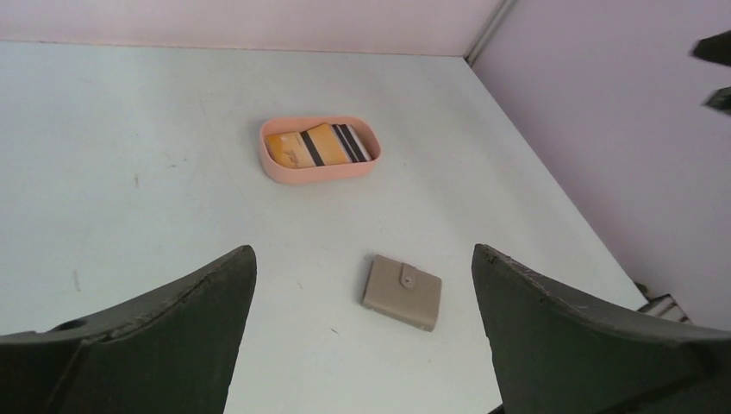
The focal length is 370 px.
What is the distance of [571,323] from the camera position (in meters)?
0.077

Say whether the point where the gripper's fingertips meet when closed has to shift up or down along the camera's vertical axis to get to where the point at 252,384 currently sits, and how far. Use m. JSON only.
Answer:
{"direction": "down", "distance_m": 0.172}

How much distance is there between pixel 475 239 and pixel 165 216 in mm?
470

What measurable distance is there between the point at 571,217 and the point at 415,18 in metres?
0.538

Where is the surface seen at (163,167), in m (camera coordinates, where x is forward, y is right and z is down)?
(0.496, -0.275, -0.055)

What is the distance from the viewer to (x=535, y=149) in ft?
2.969

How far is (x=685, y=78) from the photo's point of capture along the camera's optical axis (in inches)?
25.17

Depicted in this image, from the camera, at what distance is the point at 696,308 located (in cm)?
70.1

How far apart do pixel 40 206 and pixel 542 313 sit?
1.733 ft

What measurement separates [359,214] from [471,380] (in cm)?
27.8

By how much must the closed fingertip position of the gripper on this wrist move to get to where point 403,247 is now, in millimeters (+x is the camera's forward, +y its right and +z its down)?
(417, 57, 41)

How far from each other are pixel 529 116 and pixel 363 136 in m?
0.500

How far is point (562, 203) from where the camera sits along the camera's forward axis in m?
0.776

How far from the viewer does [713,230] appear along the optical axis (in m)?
0.654

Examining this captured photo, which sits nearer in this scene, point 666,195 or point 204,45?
point 204,45

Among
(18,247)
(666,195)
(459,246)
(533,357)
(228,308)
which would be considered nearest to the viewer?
(533,357)

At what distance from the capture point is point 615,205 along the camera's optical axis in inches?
30.73

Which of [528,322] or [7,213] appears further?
[7,213]

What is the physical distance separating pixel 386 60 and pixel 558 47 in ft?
1.242

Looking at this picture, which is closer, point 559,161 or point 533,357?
point 533,357

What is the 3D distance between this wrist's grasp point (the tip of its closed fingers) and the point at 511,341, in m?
0.064

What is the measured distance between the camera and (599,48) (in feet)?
2.432

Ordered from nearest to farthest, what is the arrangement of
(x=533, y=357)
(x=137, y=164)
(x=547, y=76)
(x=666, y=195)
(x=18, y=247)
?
1. (x=533, y=357)
2. (x=18, y=247)
3. (x=137, y=164)
4. (x=666, y=195)
5. (x=547, y=76)

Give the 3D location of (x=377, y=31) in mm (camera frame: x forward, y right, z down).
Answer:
(791, 23, -380)

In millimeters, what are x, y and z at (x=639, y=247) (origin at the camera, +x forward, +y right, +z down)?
(761, 564, 82)

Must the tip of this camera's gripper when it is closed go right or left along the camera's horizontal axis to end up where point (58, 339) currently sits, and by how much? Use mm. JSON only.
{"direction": "left", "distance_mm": 46}

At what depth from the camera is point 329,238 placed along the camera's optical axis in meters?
0.529
